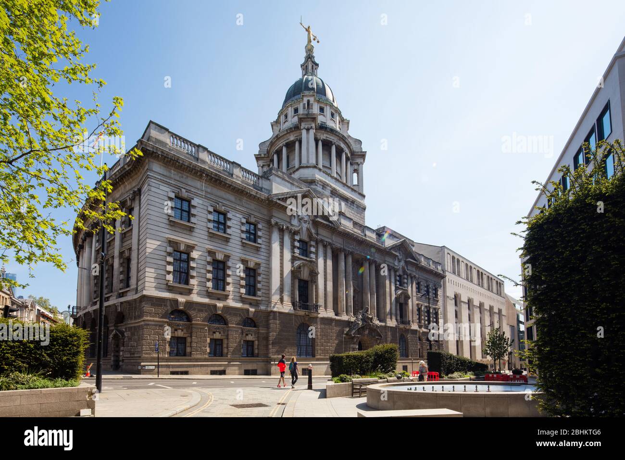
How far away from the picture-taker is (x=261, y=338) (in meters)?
37.8

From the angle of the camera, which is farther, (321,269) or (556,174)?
(321,269)

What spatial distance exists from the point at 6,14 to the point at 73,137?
155 inches

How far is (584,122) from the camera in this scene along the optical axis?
96.9 ft

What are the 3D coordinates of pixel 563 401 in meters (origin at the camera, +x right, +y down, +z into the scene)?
(6.21, 4.24, 11.36)

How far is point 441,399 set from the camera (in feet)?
48.0

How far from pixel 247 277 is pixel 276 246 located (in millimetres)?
4187

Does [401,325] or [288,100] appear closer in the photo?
[401,325]

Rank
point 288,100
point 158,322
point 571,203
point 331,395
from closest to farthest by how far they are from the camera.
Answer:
point 571,203 < point 331,395 < point 158,322 < point 288,100

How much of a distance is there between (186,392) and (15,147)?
38.0ft

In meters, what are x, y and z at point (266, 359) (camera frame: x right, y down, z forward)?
(-3.79, 10.58, 37.53)

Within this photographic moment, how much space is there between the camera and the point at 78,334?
45.3 ft

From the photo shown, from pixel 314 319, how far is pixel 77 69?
105 feet

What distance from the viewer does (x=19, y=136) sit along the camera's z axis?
1417 cm

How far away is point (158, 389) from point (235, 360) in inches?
570

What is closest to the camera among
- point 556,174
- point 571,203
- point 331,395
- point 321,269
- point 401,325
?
point 571,203

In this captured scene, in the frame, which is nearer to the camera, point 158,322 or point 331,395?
point 331,395

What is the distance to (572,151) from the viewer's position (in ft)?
106

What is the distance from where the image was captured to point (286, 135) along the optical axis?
62.6m

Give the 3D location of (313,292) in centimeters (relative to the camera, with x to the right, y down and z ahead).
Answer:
(12, 599, 4422)

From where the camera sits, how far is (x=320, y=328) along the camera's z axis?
4397 cm

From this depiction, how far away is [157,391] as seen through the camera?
20.2 m

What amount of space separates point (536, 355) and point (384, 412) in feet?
15.7
